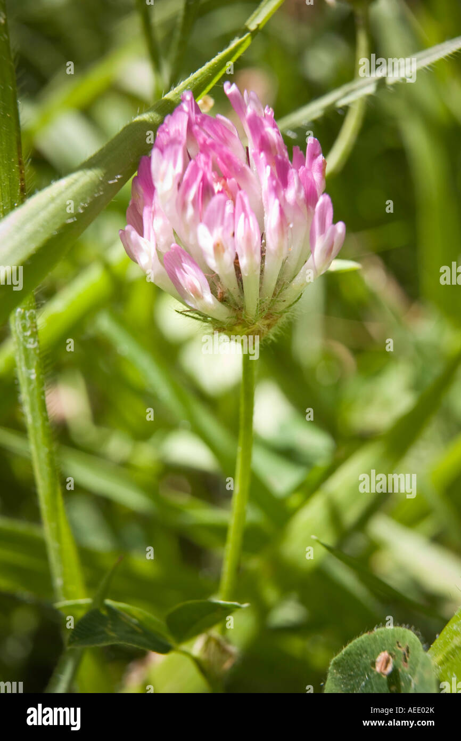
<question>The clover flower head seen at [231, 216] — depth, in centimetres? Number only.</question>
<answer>9.9</answer>
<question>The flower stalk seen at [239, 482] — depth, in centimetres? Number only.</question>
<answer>11.4</answer>
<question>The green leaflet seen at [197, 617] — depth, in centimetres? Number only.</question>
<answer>11.2</answer>
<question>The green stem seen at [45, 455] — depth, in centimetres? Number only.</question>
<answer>11.5</answer>
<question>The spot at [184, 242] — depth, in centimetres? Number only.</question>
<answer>10.1</answer>
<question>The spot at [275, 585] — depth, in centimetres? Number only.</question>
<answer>13.7</answer>
